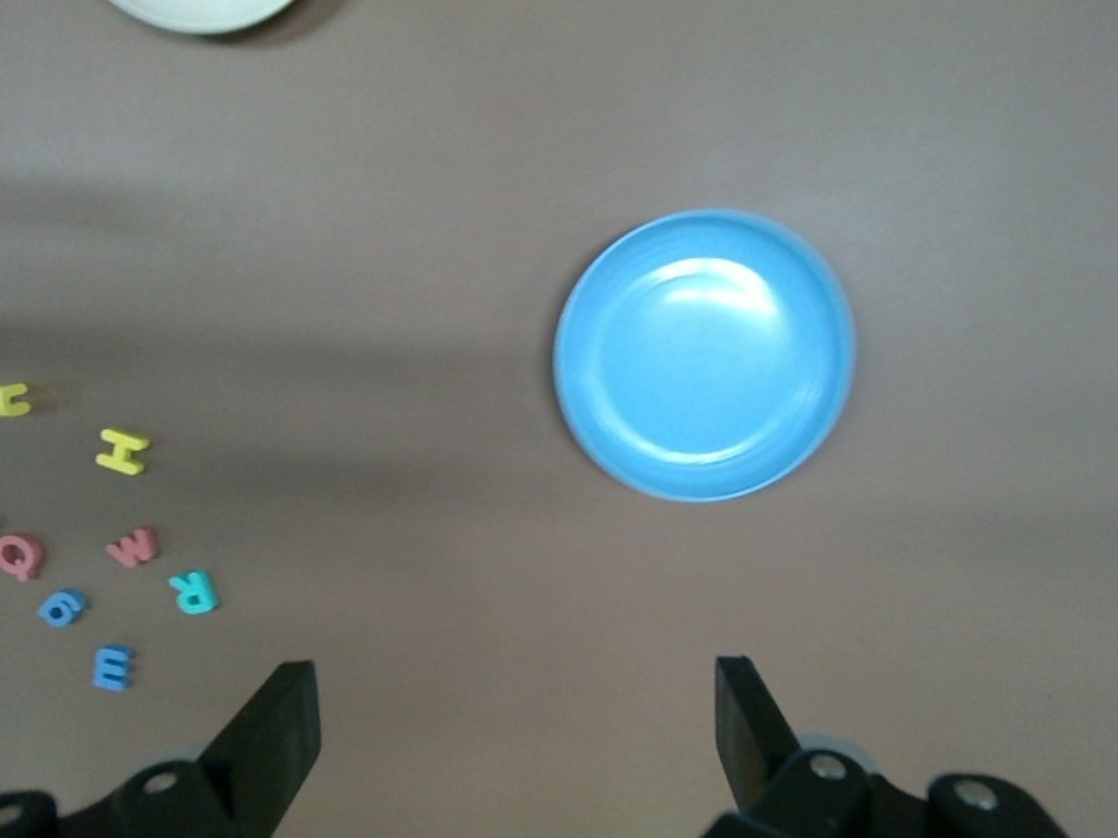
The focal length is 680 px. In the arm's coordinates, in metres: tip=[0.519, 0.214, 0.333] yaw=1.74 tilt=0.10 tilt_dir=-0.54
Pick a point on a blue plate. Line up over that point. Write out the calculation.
Blue plate: at (704, 341)
Where the gripper would land: (573, 420)
Gap right in the picture: about 0.092 m
Gap up in the picture: about 0.052 m
Picture right, in the arm's axes = (cos(yaw), sin(yaw)) = (cos(1.74), sin(1.74)) = (-0.168, 0.986)
Picture up, in the arm's axes = (-sin(yaw), cos(yaw)) = (-0.986, -0.168)
Move = gap right * picture right + gap up * picture up = 0.092 * (-0.168, 0.986) + 0.052 * (-0.986, -0.168) = (-0.067, 0.082) m
Goal = tip + move = (0.519, 0.214) + (-0.067, 0.082) = (0.452, 0.296) m
Distance to move = sqrt((-0.067)^2 + 0.082^2) = 0.106 m
Already lined up (within 0.02 m)? 0.106 >= 0.02, so no
